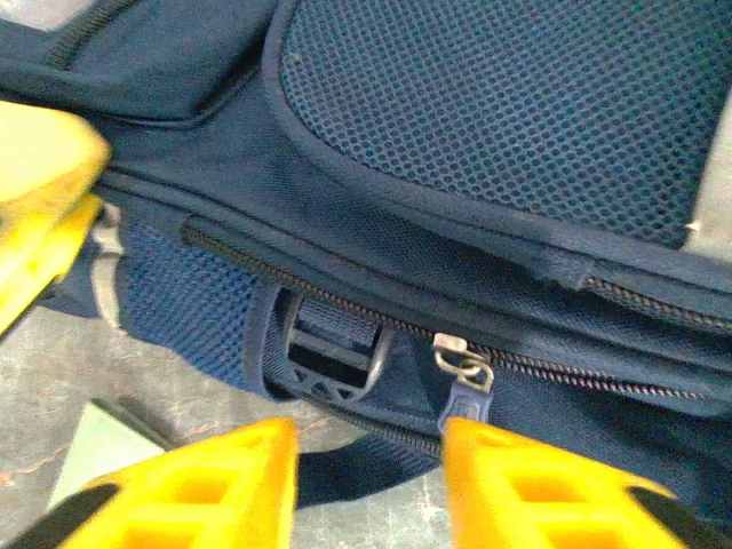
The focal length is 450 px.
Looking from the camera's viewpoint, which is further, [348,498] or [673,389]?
[348,498]

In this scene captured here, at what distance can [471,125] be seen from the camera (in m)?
0.088

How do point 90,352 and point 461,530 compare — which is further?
point 90,352

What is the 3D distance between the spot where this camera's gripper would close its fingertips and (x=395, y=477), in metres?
0.099

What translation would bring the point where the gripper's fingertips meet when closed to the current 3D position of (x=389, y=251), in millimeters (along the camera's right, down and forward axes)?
(4, -40, 7)

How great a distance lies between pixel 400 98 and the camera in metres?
0.092

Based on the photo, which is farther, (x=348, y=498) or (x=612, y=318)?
(x=348, y=498)

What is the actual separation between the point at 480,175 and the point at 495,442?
4.9cm

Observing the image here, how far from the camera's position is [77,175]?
11.1cm

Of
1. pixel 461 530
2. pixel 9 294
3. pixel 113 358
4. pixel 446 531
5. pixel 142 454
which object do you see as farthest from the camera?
pixel 113 358

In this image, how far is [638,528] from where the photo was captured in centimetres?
5.5

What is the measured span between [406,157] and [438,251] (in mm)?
22

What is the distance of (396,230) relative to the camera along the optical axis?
100 millimetres

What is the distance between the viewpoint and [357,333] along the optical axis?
4.96 inches

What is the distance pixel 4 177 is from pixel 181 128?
1.62 inches

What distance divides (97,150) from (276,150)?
0.048 meters

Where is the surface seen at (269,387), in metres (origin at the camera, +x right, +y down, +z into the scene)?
(-0.035, 0.040, 0.152)

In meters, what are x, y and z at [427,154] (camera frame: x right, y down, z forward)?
(0.011, -0.023, 0.088)

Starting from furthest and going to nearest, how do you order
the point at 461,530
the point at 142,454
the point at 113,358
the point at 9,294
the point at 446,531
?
the point at 113,358 > the point at 142,454 > the point at 446,531 > the point at 9,294 > the point at 461,530

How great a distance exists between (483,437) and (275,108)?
80 millimetres

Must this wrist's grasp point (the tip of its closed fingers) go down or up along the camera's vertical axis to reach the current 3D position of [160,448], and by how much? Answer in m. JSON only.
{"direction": "down", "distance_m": 0.060}

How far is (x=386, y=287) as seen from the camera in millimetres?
100

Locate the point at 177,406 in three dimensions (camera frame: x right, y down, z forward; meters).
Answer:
(-0.109, 0.077, 0.252)

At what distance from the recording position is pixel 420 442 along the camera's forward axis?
136 mm

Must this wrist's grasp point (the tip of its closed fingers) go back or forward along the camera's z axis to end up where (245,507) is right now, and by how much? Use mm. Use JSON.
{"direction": "back", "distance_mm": 33}

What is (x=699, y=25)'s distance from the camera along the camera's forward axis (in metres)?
0.082

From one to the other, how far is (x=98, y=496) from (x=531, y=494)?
0.065 meters
